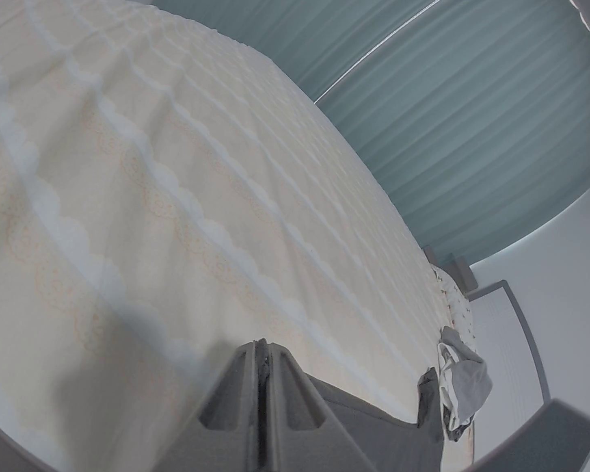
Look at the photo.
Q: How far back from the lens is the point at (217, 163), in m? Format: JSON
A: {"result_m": 0.176}
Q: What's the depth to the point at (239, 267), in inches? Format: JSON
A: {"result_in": 5.6}
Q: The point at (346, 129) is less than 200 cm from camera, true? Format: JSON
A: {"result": true}
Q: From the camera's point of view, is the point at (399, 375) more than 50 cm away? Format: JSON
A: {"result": false}
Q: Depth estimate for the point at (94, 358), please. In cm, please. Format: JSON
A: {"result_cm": 5.5}
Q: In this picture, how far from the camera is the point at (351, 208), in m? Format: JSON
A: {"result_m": 0.411}
